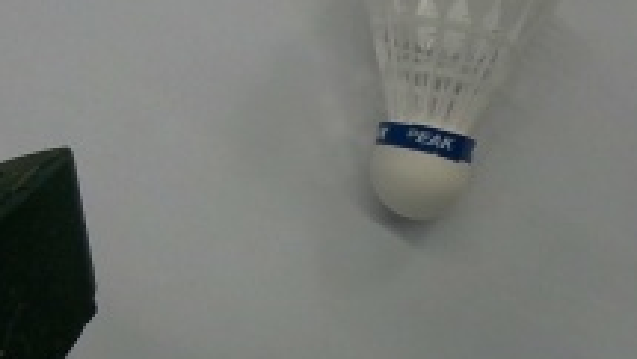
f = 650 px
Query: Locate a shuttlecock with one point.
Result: 442,48
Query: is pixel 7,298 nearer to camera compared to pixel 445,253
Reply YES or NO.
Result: YES
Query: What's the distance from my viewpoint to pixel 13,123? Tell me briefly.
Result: Around 20.0 centimetres.
